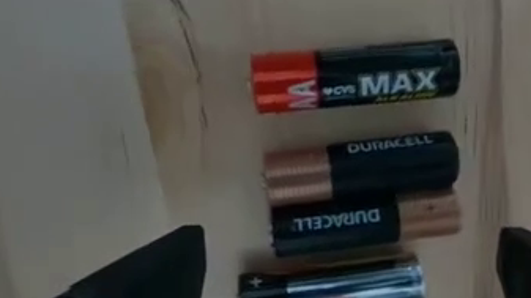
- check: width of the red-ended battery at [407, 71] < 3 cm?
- Yes.
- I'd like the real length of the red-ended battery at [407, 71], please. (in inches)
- ~1.9 in.
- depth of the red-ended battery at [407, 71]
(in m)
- ~0.120 m.
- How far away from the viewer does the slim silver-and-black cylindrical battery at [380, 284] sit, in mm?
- ~137 mm.
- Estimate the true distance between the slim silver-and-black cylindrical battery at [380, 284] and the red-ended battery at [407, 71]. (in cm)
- ~5.7 cm.
